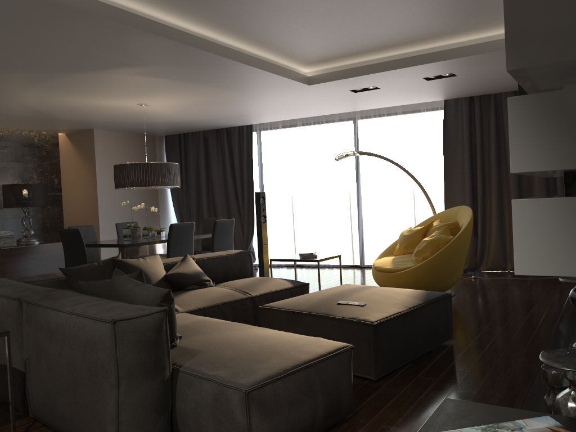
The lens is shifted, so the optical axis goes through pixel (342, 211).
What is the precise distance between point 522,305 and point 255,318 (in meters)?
2.68

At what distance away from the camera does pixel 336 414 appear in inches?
95.5

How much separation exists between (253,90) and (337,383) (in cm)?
431

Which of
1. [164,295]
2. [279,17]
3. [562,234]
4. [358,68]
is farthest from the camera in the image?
[358,68]

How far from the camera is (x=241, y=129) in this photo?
29.2 feet

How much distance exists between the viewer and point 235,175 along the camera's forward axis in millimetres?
8913

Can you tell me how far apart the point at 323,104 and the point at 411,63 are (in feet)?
6.70

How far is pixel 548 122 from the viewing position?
2.76ft

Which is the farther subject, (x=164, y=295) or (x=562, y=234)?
(x=164, y=295)

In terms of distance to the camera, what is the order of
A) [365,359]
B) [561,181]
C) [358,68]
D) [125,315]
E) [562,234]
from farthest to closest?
[561,181] > [358,68] > [365,359] > [125,315] > [562,234]

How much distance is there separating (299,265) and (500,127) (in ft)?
13.2

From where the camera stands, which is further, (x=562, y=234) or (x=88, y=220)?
(x=88, y=220)

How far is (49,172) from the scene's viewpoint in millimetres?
8410

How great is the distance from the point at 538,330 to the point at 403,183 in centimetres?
416

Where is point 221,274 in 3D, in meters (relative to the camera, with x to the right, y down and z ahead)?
(-1.16, 0.61, 4.75)

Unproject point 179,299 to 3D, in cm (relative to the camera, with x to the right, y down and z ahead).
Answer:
(-125, 68, 379)

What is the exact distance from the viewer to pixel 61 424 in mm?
2376

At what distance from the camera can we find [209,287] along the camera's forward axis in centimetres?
426

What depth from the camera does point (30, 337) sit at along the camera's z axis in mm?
2588

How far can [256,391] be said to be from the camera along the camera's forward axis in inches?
81.0

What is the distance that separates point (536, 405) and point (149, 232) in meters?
5.32

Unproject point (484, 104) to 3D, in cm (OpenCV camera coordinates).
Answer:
(203, -152, 705)

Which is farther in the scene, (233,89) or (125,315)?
(233,89)
